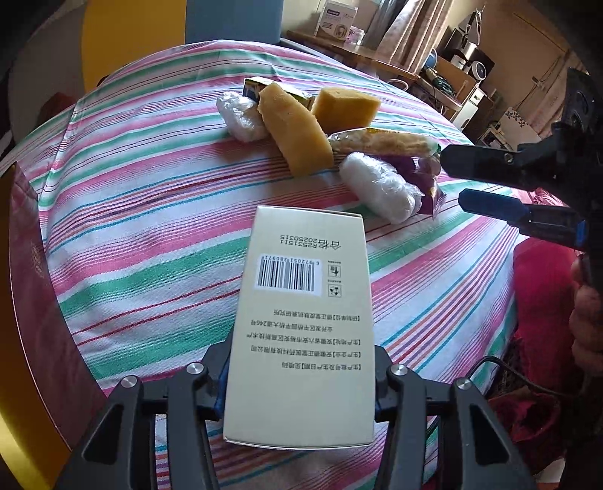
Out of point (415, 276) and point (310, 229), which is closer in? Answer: Point (310, 229)
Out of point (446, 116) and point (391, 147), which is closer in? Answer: Point (391, 147)
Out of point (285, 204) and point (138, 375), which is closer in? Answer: Point (138, 375)
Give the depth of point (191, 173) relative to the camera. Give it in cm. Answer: 17.0 cm
